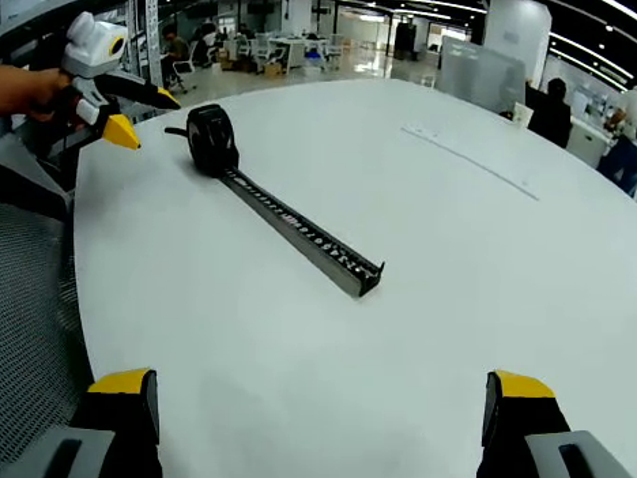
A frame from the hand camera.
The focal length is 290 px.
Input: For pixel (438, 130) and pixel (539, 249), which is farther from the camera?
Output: Pixel (438, 130).
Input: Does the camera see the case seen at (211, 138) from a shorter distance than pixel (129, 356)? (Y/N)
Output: N.
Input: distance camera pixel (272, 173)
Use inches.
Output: 14.4 inches.
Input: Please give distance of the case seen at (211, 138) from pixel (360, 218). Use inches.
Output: 8.3 inches.
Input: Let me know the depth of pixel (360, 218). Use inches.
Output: 12.0 inches.
